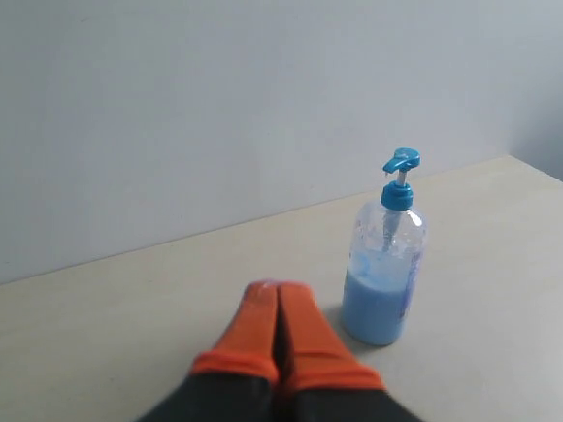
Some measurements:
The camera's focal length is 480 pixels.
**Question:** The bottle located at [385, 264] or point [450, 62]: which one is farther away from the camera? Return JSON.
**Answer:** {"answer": "point [450, 62]"}

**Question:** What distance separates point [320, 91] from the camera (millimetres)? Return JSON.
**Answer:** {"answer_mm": 771}

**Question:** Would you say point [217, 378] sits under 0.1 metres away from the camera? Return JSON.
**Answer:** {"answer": true}

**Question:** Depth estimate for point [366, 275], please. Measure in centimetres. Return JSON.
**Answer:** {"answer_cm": 56.9}

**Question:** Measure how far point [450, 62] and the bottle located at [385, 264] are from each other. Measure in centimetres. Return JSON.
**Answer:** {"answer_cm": 50.0}

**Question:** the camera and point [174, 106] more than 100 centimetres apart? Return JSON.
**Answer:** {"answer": false}

